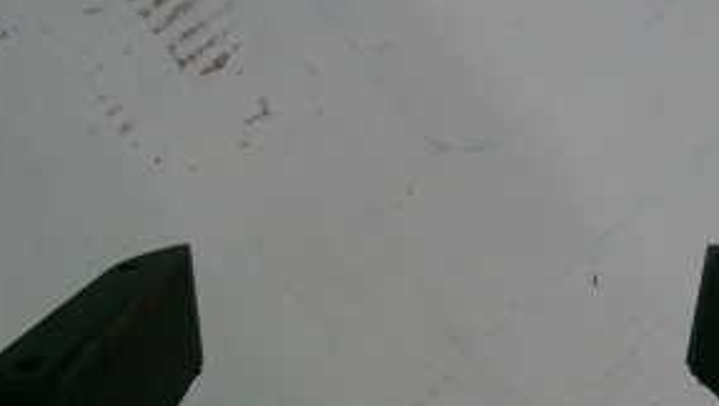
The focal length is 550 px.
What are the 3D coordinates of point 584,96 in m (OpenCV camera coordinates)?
(0.121, -0.057, 0.288)

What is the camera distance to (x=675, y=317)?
0.881 feet

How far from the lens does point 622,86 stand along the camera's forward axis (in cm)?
29.0

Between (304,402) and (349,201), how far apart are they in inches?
3.89

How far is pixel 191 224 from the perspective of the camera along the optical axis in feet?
0.877

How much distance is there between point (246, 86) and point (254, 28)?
31 mm

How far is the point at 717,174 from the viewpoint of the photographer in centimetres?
28.4

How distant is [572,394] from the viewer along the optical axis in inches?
10.21

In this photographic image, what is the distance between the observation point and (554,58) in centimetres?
29.1

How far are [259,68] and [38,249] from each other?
0.446ft

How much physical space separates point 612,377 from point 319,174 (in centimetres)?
17.9

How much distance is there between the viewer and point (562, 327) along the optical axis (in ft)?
0.869

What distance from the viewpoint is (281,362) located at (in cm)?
25.7

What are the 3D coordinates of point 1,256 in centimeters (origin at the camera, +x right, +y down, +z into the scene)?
(-16.7, 2.6, 26.1)

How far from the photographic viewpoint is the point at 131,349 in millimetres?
73

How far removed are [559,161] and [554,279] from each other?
0.062 m

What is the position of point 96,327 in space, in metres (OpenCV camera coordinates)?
(-0.033, 0.015, 0.068)
